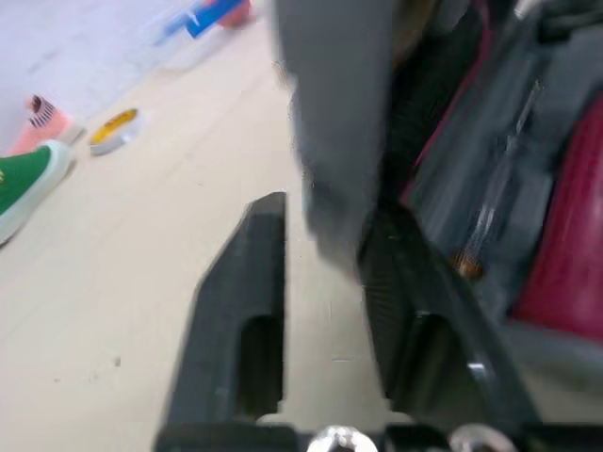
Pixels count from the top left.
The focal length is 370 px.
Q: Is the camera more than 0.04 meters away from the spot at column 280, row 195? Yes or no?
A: Yes
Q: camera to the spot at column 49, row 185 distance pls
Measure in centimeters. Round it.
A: Approximately 45 centimeters
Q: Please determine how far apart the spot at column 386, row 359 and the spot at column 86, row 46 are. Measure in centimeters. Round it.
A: Approximately 74 centimeters
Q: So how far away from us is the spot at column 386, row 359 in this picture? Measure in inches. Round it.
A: Approximately 3 inches
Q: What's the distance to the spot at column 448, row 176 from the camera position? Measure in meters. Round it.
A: Approximately 0.15 meters
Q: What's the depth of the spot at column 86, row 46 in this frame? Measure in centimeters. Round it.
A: Approximately 61 centimeters
